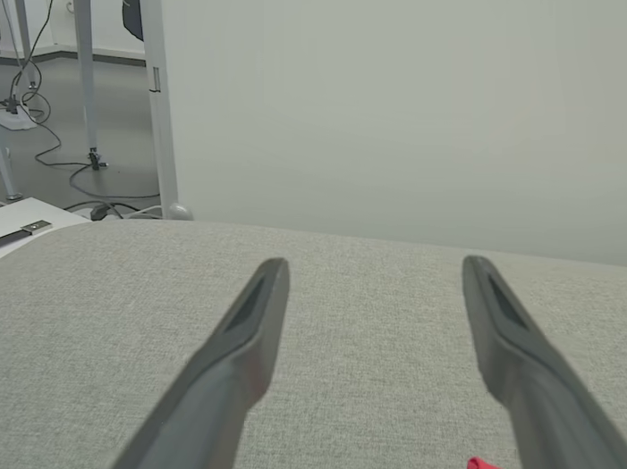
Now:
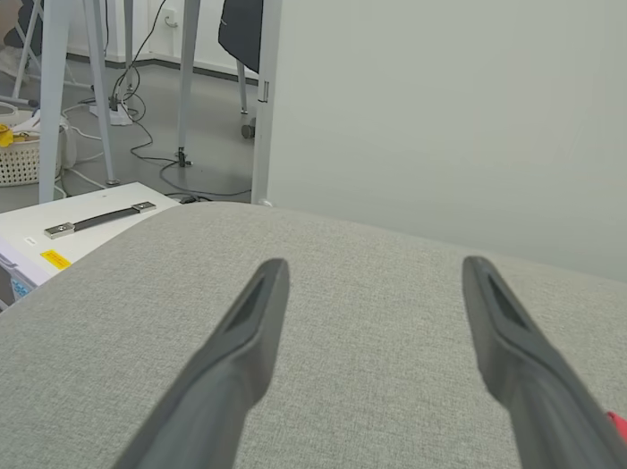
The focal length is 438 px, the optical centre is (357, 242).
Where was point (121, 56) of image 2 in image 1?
[18, 52]
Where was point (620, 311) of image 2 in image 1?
[579, 304]
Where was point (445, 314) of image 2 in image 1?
[377, 345]
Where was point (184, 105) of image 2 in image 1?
[89, 101]
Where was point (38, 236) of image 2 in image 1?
out of view
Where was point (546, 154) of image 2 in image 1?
[483, 125]
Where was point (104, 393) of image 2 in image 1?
out of view
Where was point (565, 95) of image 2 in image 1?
[497, 57]
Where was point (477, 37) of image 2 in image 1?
out of view
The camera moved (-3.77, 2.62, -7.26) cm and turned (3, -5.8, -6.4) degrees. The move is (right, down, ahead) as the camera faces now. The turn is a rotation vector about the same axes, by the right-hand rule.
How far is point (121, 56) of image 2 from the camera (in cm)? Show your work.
Same point in image 1: (18, 52)
Lens distortion: too large to triangulate
Depth by eye ≈ 222.8 cm
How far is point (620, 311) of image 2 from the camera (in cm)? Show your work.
Same point in image 1: (579, 304)
Lens distortion: small
With the camera's turn undone = (579, 304) rotated by (-3, 5.8, 6.4) degrees = (630, 361)
Shift in y = 361 − 311 = 50 px
Pixels from centre = 361 − 242 = 119 px
Depth = (focal length × move down − pixels from centre × move ahead) ÷ shift = (438 × 2.62 − 119 × (-7.26)) ÷ 50 = (1147.56 − (-863.94)) ÷ 50 = 2011.5 ÷ 50 = 40.2 cm
